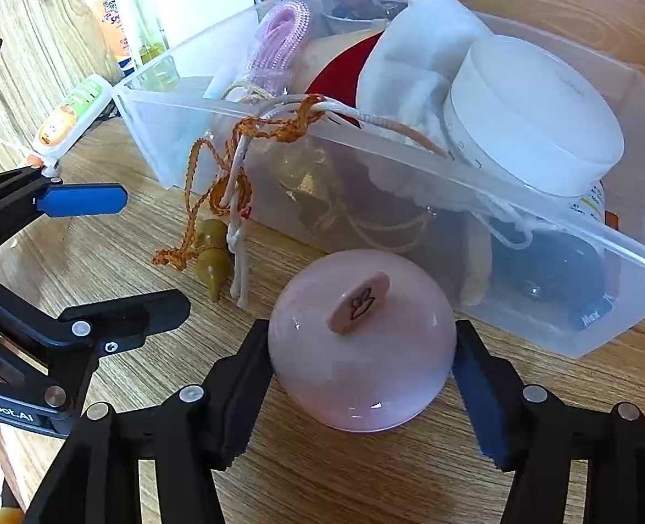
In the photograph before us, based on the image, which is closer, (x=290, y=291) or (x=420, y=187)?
(x=420, y=187)

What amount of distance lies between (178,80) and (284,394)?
17.8 centimetres

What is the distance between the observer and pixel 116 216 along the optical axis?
0.198m

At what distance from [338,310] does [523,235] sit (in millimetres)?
53

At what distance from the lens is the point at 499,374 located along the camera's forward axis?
0.257 ft

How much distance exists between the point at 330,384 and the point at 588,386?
10.7 cm

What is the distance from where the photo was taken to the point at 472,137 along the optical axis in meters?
0.092

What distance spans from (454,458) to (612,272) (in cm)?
8.2

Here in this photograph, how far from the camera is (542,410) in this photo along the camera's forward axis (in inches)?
2.44

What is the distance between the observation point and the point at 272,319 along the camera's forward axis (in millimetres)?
105

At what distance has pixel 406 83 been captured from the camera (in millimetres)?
100

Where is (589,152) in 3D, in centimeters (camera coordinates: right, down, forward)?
(7.8, -3.2, 7.3)

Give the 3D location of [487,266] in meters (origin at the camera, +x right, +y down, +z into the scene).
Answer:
(0.051, 0.002, 0.096)

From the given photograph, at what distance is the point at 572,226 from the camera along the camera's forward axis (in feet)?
0.204

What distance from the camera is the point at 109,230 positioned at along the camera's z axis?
19.1 centimetres

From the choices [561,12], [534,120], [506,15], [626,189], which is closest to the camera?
[534,120]

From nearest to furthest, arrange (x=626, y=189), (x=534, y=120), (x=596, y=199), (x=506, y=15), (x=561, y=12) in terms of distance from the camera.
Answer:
1. (x=534, y=120)
2. (x=596, y=199)
3. (x=626, y=189)
4. (x=561, y=12)
5. (x=506, y=15)

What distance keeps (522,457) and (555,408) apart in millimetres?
16

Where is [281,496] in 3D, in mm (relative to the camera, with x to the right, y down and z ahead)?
(-17, 85, 101)

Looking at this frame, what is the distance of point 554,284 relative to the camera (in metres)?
0.083

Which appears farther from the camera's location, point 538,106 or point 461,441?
point 461,441

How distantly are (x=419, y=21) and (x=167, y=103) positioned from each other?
0.348ft

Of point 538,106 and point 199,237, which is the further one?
point 199,237
